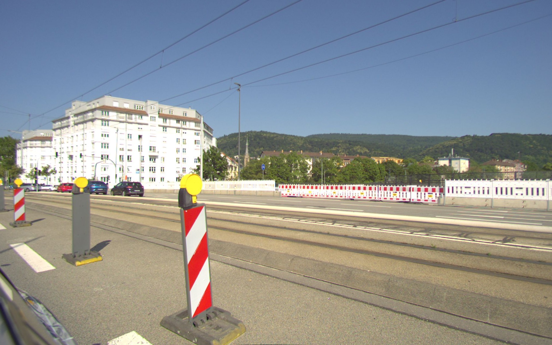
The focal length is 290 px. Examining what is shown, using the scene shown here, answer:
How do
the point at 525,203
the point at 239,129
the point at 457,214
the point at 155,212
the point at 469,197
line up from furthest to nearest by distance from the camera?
the point at 239,129
the point at 469,197
the point at 525,203
the point at 457,214
the point at 155,212

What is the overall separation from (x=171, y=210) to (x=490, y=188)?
15.9m

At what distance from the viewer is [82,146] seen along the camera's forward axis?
76814 mm

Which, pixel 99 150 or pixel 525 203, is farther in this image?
pixel 99 150

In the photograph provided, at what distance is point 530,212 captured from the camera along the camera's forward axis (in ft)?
41.5

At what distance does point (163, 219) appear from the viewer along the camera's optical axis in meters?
9.23

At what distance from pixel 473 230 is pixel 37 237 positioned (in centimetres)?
1081

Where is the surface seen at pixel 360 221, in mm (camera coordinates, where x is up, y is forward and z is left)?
(-1430, 8466, -2604)

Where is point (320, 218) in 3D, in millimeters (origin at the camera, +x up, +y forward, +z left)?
(-1459, 9112, -1552)

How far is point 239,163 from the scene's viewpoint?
3304 centimetres

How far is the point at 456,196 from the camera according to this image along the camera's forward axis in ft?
52.7

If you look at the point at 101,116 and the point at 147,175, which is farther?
the point at 147,175

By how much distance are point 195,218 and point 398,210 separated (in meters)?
9.30

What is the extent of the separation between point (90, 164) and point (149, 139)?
15394 millimetres

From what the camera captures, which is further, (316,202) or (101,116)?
(101,116)

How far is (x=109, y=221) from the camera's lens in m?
8.94

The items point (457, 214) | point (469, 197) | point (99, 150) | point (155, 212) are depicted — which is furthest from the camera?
point (99, 150)

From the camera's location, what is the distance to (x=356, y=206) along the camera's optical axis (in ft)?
51.8

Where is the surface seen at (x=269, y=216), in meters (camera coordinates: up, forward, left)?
(-1.47, 9.58, 0.07)

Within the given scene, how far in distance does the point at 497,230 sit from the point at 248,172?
238 feet

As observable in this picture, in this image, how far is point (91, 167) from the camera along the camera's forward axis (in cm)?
7372

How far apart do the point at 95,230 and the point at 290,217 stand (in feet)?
18.5

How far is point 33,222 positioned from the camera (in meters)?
9.88
